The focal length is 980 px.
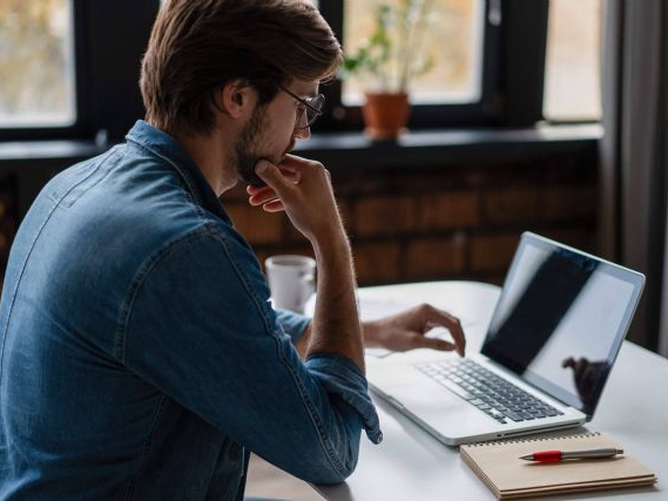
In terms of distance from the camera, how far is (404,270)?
10.9 ft

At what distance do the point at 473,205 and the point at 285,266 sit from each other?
5.34ft

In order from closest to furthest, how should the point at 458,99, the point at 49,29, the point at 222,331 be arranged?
the point at 222,331 < the point at 49,29 < the point at 458,99

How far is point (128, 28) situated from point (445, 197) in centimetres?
116

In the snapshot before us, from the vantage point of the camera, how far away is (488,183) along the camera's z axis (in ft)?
11.1

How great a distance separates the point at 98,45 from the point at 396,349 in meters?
1.85

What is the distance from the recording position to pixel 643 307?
337cm

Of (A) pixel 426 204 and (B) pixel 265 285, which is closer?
(B) pixel 265 285

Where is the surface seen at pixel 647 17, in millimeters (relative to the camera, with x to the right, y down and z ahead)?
(1030, -768, 3197)

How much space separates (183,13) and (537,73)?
2.63 metres

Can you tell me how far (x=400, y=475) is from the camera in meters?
1.19

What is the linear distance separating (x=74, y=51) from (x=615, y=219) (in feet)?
6.23

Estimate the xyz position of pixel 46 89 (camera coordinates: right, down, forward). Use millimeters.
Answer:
(-896, -501, 3060)

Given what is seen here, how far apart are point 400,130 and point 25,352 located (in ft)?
7.50

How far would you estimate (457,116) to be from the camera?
141 inches

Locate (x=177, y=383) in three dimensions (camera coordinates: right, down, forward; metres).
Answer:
(-0.16, 0.14, 1.02)

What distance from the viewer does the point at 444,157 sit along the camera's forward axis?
3.22 metres

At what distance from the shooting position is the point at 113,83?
3.03 m

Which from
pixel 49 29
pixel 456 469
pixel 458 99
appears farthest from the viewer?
pixel 458 99

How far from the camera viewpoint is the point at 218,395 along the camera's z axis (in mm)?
1020

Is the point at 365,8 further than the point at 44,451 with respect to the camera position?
Yes

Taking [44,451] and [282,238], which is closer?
[44,451]

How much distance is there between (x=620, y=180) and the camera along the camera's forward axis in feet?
11.2
